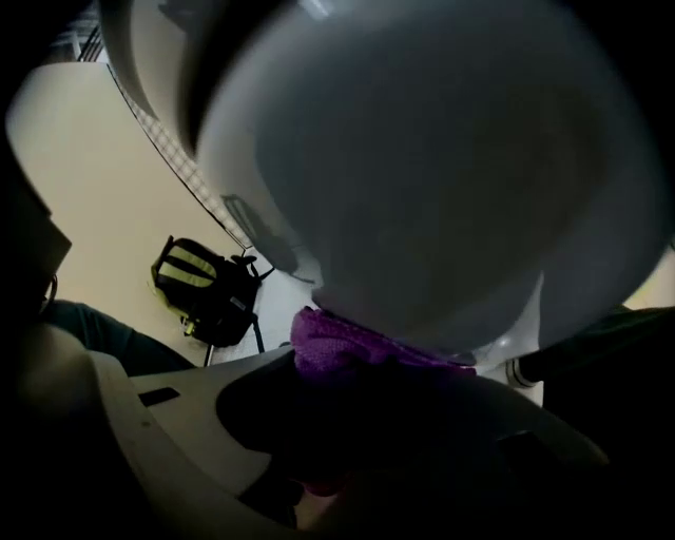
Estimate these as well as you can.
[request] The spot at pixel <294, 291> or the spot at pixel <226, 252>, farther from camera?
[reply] The spot at pixel <226, 252>, by depth.
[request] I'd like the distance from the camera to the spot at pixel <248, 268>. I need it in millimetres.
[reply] 827 millimeters or so.
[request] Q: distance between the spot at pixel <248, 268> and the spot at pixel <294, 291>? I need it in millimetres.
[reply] My estimate is 426 millimeters.
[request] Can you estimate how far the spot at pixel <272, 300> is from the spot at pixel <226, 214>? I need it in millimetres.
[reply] It comes to 637 millimeters.
